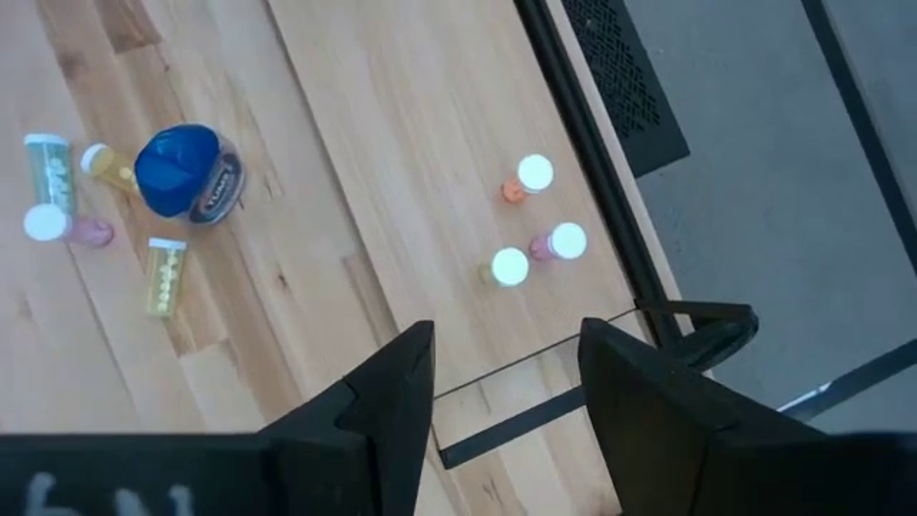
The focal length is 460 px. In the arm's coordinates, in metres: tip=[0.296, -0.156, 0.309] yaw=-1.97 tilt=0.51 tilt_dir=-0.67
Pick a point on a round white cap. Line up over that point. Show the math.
Round white cap: pixel (46, 222)
Going straight down, the gripper lands at: (420, 327)
Gap right in the image ≈ -0.269 m
Gap up in the image ≈ 0.072 m
Image right, in the arm's axes = (cos(yaw), sin(yaw)) = (cos(-1.97), sin(-1.97)) = (-0.389, -0.921)
Image up, in the arm's axes = (-sin(yaw), cos(yaw)) = (0.921, -0.389)
Move = gap right × image right + gap up × image up = -0.269 × (-0.389, -0.921) + 0.072 × (0.921, -0.389) = (0.171, 0.220) m
Goal = tip + move = (0.296, -0.156) + (0.171, 0.220) = (0.467, 0.064) m
Distance to move = √(0.171² + 0.220²) = 0.279 m
Lined up before moving (within 0.02 m)? 0.279 ≥ 0.02, so no
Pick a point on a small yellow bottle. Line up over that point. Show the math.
Small yellow bottle: pixel (166, 250)
Going straight down, the gripper lands at: (420, 327)
Gap right in the image ≈ -0.209 m
Gap up in the image ≈ 0.061 m
Image right, in the arm's axes = (cos(yaw), sin(yaw)) = (cos(-1.97), sin(-1.97)) = (-0.389, -0.921)
Image up, in the arm's axes = (-sin(yaw), cos(yaw)) = (0.921, -0.389)
Move = gap right × image right + gap up × image up = -0.209 × (-0.389, -0.921) + 0.061 × (0.921, -0.389) = (0.137, 0.169) m
Goal = tip + move = (0.296, -0.156) + (0.137, 0.169) = (0.433, 0.013) m
Distance to move = √(0.137² + 0.169²) = 0.218 m
Lined up before moving (within 0.02 m)? 0.218 ≥ 0.02, so no
